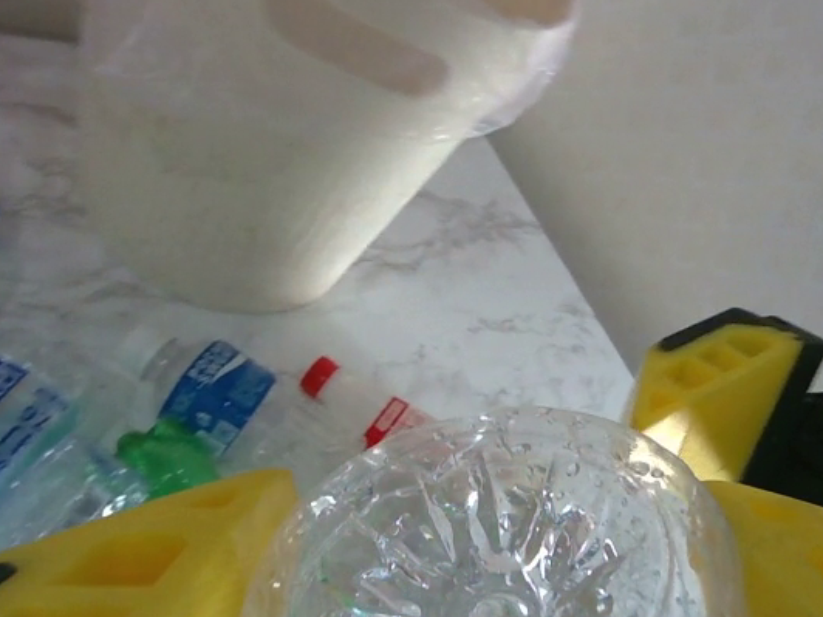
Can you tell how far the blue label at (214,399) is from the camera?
14.1 in
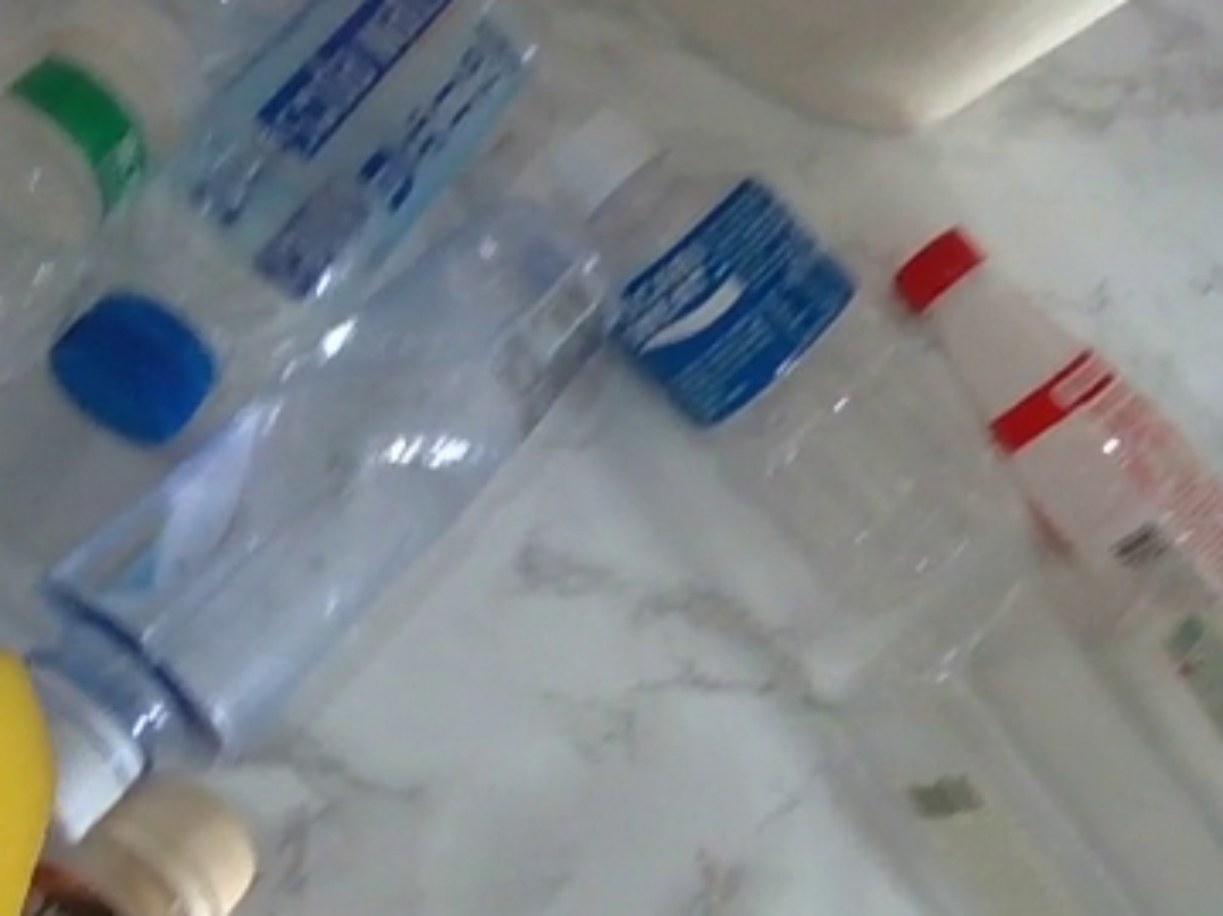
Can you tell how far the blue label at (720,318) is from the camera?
14.2 in
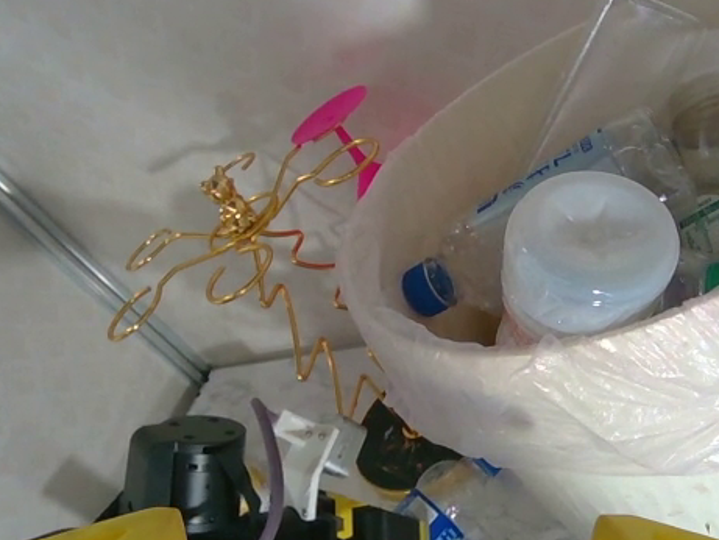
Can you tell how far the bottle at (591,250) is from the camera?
7.7 in
